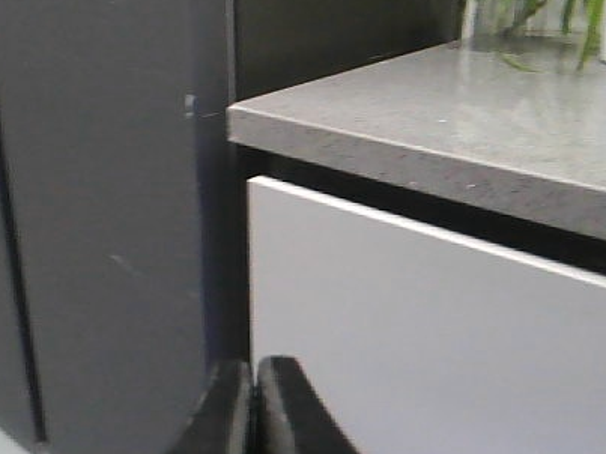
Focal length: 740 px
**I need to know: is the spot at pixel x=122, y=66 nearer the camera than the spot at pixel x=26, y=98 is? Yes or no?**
yes

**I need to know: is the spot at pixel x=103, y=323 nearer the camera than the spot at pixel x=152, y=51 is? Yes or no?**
no

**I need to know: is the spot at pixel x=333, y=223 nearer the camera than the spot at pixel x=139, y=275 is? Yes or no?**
yes

